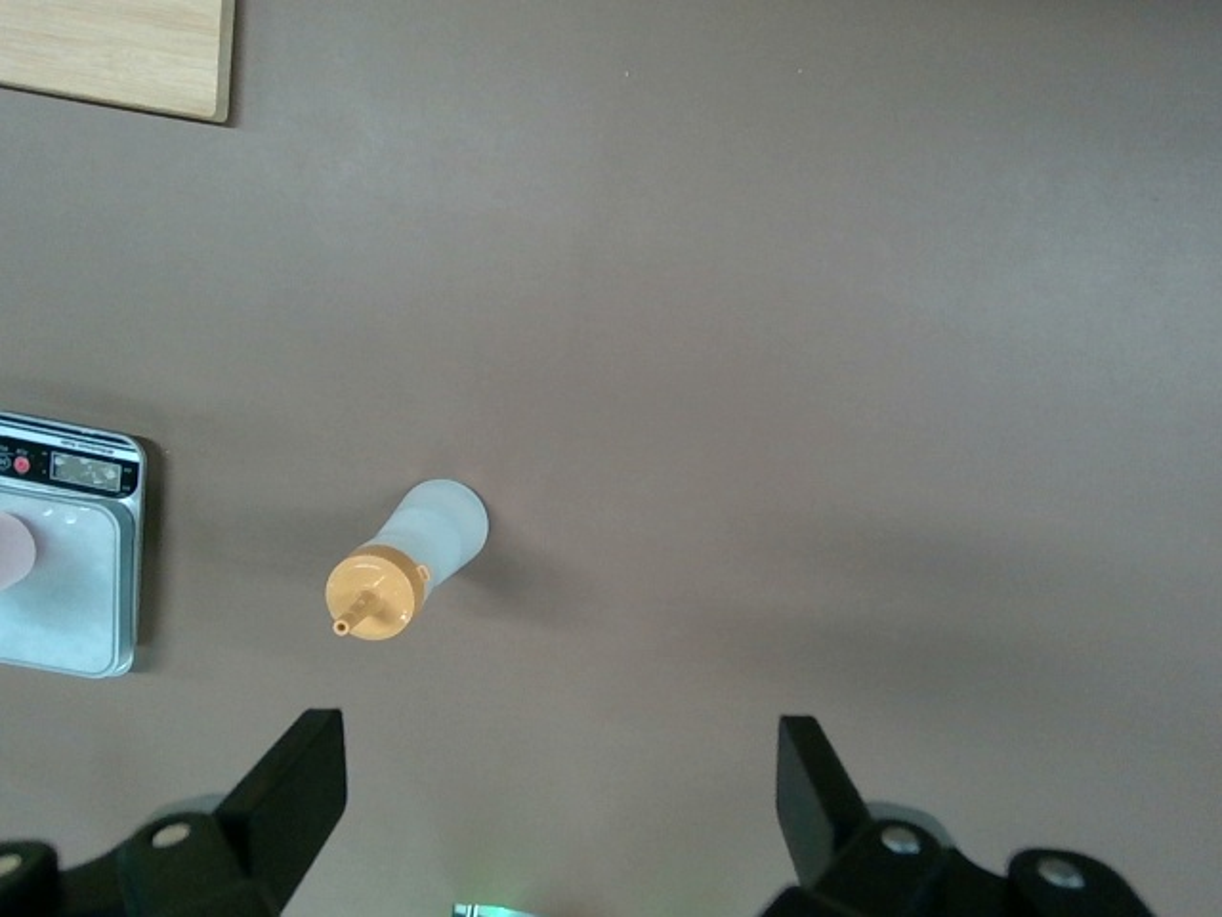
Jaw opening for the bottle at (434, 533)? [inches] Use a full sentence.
The width across the bottle at (434, 533) works out to 1.9 inches.
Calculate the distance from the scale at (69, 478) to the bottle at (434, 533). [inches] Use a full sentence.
distance from the scale at (69, 478) to the bottle at (434, 533) is roughly 12.4 inches
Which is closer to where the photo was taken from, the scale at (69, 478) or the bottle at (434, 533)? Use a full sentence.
Depth-wise, of the scale at (69, 478) and the bottle at (434, 533), the nearer is the bottle.
